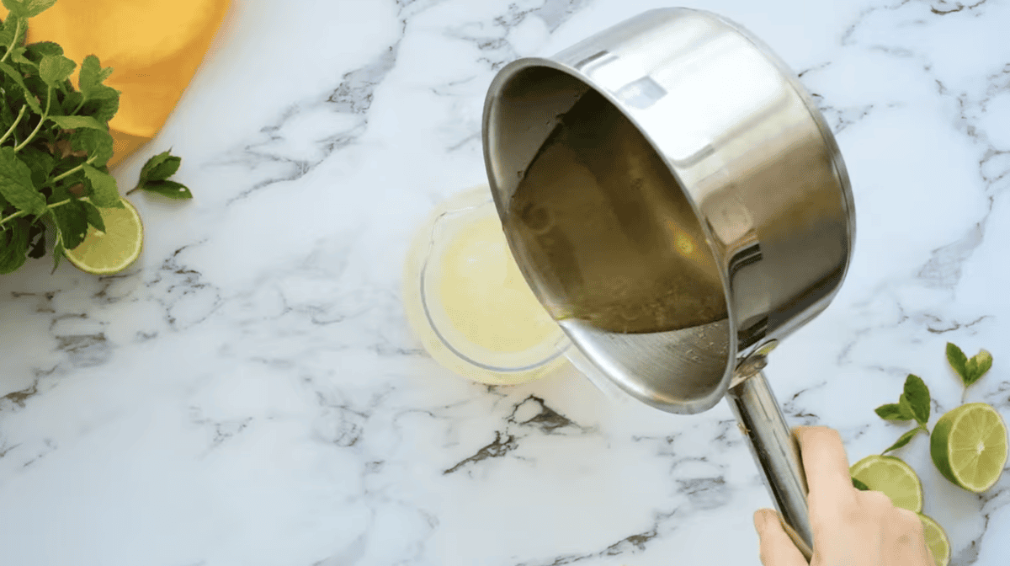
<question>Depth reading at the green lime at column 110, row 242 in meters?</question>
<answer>0.66</answer>
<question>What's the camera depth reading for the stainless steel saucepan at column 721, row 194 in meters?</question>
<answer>0.42</answer>
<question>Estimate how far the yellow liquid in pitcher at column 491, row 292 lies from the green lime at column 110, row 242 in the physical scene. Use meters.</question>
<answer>0.23</answer>
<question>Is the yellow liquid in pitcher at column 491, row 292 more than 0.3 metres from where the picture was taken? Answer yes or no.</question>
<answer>Yes</answer>
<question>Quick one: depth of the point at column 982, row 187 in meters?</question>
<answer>0.69</answer>
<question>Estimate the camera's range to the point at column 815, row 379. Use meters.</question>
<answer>0.67</answer>
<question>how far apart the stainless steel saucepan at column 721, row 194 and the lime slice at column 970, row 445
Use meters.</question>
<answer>0.34</answer>
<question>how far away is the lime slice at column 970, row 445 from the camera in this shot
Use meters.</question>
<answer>0.66</answer>
